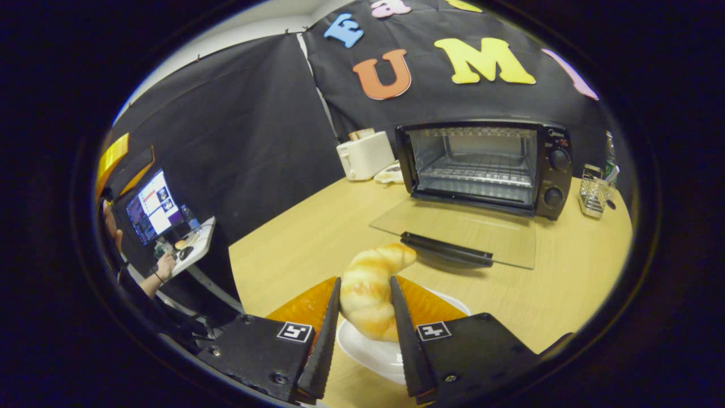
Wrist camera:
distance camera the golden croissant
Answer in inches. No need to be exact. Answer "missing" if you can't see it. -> 4 in
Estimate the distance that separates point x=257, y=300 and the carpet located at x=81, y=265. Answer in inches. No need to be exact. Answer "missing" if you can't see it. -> missing
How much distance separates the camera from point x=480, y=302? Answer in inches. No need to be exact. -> 6 in
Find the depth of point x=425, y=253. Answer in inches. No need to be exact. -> 9 in
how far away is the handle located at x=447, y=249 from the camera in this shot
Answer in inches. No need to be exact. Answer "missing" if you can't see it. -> 8 in
